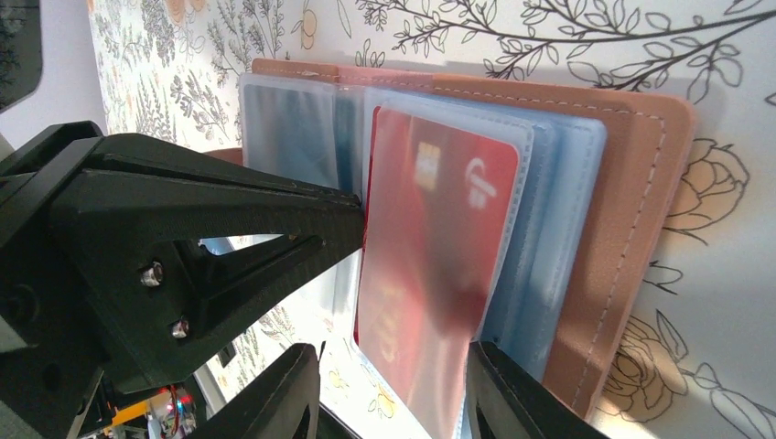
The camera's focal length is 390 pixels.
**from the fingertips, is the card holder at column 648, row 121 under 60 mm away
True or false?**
false

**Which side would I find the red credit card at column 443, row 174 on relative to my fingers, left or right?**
right

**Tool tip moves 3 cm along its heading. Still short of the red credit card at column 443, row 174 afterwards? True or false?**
false

